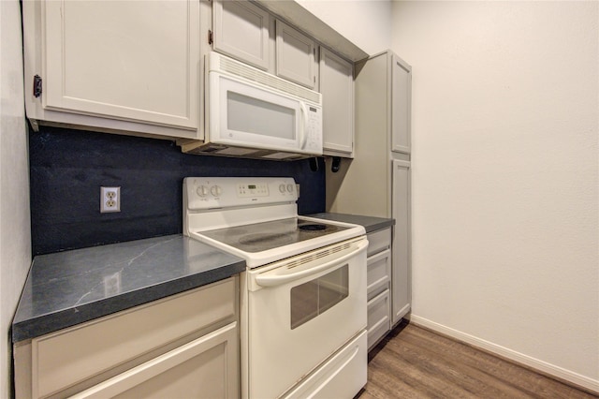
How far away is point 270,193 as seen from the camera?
5.57 feet

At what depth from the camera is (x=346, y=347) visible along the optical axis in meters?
1.32

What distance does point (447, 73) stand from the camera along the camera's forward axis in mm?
1942

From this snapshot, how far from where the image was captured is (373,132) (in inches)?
74.5

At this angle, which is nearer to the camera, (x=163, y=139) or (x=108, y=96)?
(x=108, y=96)

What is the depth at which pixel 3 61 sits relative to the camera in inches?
22.0

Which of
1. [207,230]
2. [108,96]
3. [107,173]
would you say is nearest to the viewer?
[108,96]

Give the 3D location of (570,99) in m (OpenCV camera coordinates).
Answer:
(1.57, -0.58, 1.49)

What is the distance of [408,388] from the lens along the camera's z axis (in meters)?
1.48

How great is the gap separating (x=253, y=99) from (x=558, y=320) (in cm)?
219

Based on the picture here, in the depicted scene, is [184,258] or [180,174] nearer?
[184,258]

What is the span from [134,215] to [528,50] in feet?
8.13

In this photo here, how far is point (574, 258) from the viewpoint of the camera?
150 centimetres

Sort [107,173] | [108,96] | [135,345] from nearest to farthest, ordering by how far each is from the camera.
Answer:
[135,345] → [108,96] → [107,173]

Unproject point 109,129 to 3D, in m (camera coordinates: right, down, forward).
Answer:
(-0.76, -0.28, 1.03)

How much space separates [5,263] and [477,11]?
8.78 feet

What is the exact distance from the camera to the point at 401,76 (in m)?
1.97

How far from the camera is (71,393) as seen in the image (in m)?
0.62

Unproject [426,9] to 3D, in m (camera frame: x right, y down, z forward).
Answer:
(1.01, -1.50, 2.04)

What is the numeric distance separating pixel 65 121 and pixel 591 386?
2.84 metres

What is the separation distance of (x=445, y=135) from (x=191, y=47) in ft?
5.91

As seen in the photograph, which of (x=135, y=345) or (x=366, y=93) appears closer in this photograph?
(x=135, y=345)

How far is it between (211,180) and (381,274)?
1.28 m
